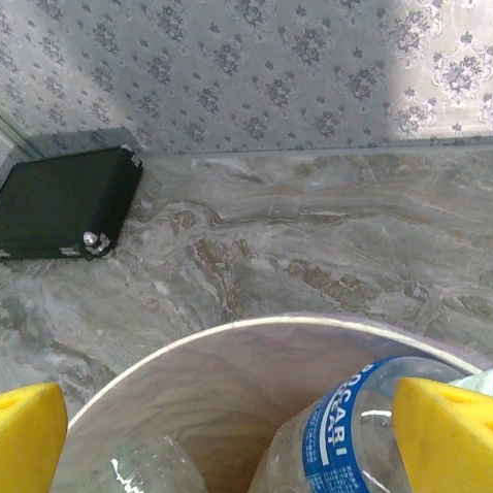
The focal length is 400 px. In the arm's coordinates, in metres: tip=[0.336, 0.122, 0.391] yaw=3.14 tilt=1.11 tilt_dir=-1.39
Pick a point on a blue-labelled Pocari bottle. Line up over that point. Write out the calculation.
Blue-labelled Pocari bottle: pixel (348, 433)
Going straight down, the gripper lands at: (306, 455)
Offset right in the picture: about 0.020 m
Offset up in the picture: about 0.001 m
Picture right, in the arm's axes = (cos(yaw), sin(yaw)) = (cos(3.14), sin(3.14)) = (-1.000, 0.002)
Picture up, in the arm's axes = (-sin(yaw), cos(yaw)) = (-0.002, -1.000)
Move = offset right * picture right + offset up * picture up = 0.020 * (-1.000, 0.002) + 0.001 * (-0.002, -1.000) = (-0.020, -0.001) m
Goal = tip + move = (0.336, 0.122) + (-0.020, -0.001) = (0.316, 0.121) m
Distance to move = sqrt((-0.020)^2 + (-0.001)^2) = 0.02002 m
Lined up to begin with (within 0.02 m)? 0.02002 >= 0.02, so no
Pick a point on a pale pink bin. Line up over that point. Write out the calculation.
Pale pink bin: pixel (244, 328)
Going straight down, the gripper lands at: (306, 455)
Offset right in the picture: about -0.019 m
Offset up in the picture: about 0.053 m
Picture right, in the arm's axes = (cos(yaw), sin(yaw)) = (cos(3.14), sin(3.14)) = (-1.000, 0.002)
Picture up, in the arm's axes = (-sin(yaw), cos(yaw)) = (-0.002, -1.000)
Move = offset right * picture right + offset up * picture up = -0.019 * (-1.000, 0.002) + 0.053 * (-0.002, -1.000) = (0.019, -0.053) m
Goal = tip + move = (0.336, 0.122) + (0.019, -0.053) = (0.355, 0.069) m
Distance to move = sqrt(0.019^2 + (-0.053)^2) = 0.056 m
Lined up to begin with (within 0.02 m)? 0.056 >= 0.02, so no
